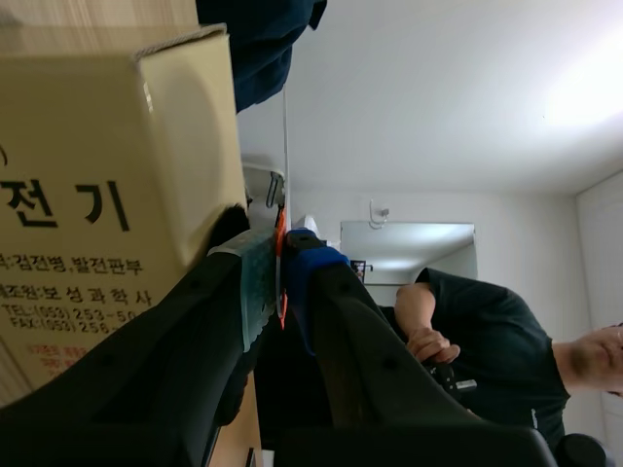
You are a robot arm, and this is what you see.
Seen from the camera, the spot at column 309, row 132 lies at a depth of 1.926 m.
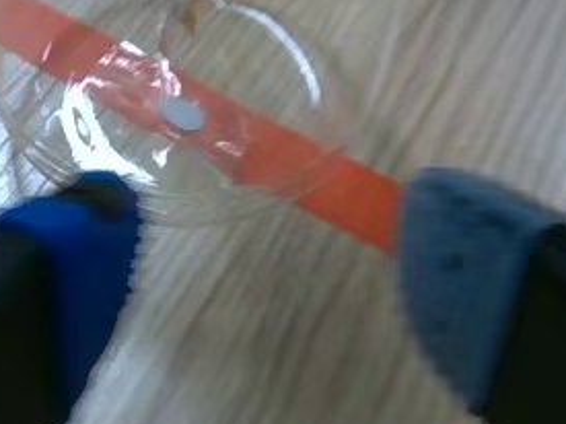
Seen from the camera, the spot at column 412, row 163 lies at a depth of 0.212 m.
